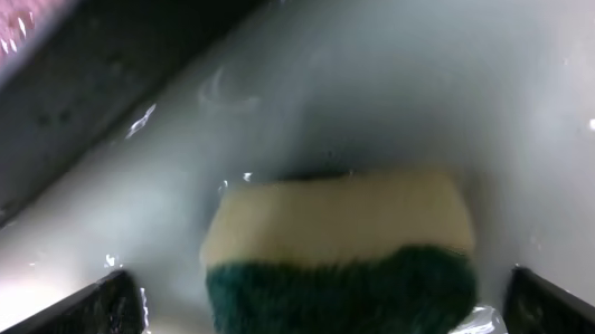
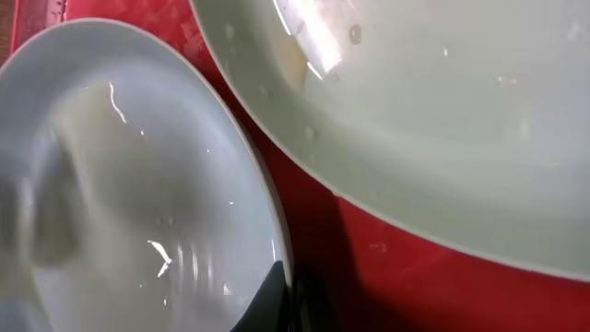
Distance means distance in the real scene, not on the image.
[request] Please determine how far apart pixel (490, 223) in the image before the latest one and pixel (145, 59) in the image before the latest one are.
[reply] 8.7 cm
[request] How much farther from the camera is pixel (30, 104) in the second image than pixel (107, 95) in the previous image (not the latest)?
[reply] 6.2 cm
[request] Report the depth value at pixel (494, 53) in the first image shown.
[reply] 7.2 cm
